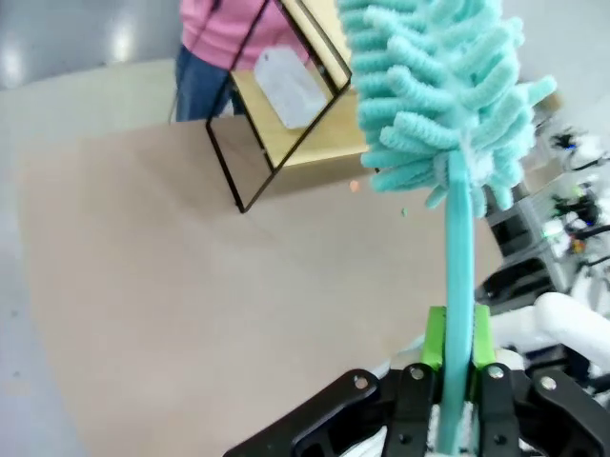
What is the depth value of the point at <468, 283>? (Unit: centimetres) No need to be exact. Maybe 11 centimeters.
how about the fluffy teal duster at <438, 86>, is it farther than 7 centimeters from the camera Yes.
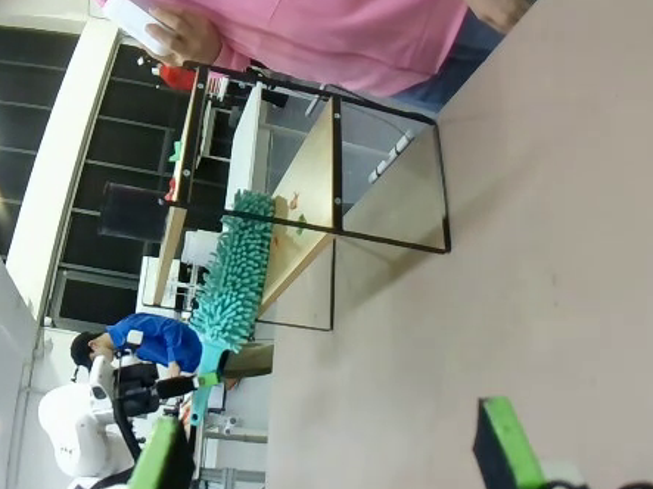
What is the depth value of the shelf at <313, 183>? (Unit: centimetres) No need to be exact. Maybe 68 centimeters.
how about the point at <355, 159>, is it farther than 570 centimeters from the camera No.
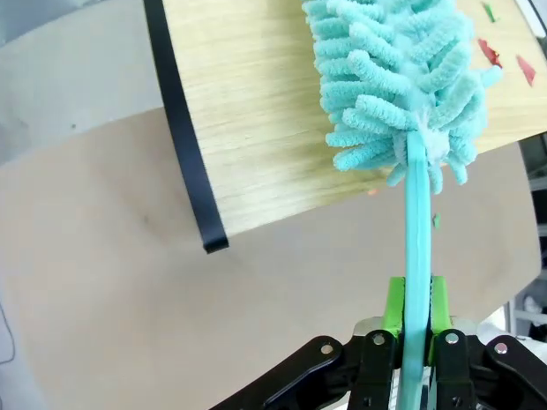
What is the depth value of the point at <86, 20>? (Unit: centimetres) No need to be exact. Maybe 96 centimeters.
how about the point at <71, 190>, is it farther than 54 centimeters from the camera No.
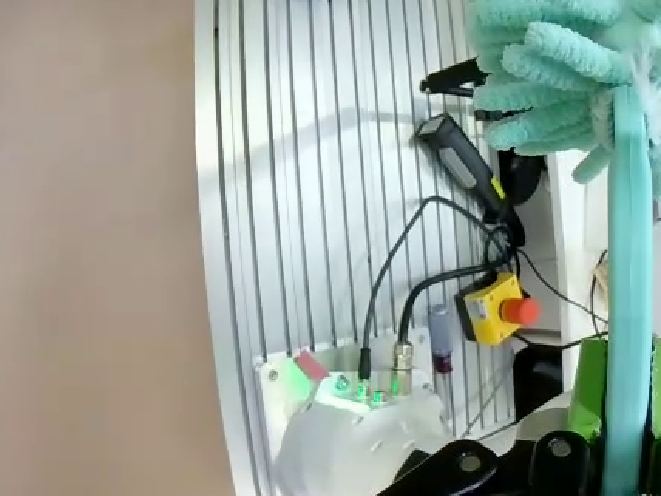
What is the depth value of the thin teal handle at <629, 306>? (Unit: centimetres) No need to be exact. Maybe 11 centimeters.
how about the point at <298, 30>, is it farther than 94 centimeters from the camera No.
